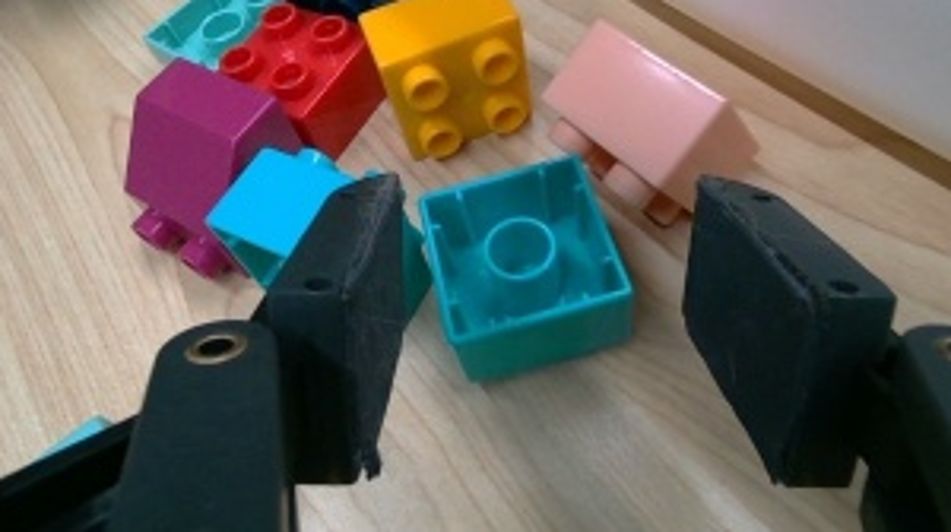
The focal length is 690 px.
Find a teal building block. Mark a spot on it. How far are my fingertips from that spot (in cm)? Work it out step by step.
Where the fingertips would meet: pixel (544, 248), depth ≈ 11.2 cm
Teal building block: pixel (534, 296), depth ≈ 12.1 cm
Ahead = object depth − fingertip depth = 12.1 − 11.2 = 0.9 cm
Right of the fingertips ≈ -0.1 cm
Down from the fingertips ≈ 0.9 cm
Straight-line distance = √(ahead² + right² + down²) = √(0.9² + (-0.1)² + 0.9²) = 1.3 cm
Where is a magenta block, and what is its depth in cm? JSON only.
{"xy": [207, 121], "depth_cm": 13.9}
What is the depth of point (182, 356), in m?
0.067
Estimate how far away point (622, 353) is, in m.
0.132
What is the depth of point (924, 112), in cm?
12.8
